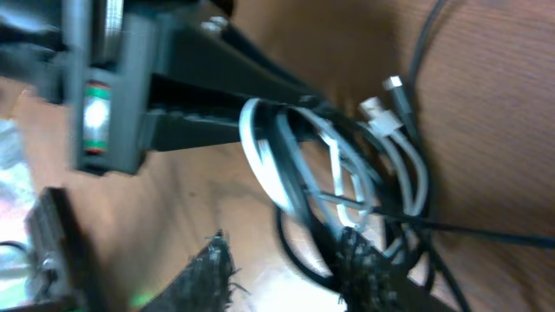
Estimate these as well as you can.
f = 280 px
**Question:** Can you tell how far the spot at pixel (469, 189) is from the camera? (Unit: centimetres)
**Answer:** It's 15.3 centimetres away.

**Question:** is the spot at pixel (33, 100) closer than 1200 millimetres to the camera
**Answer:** Yes.

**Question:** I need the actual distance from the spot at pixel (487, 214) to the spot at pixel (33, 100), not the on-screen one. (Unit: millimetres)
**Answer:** About 739 millimetres apart.

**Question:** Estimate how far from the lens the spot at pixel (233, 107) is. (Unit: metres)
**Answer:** 0.136 metres, roughly.

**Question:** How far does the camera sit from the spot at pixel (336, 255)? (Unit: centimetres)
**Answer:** About 8.5 centimetres.

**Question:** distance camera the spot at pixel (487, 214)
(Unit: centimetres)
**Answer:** Approximately 14.6 centimetres.

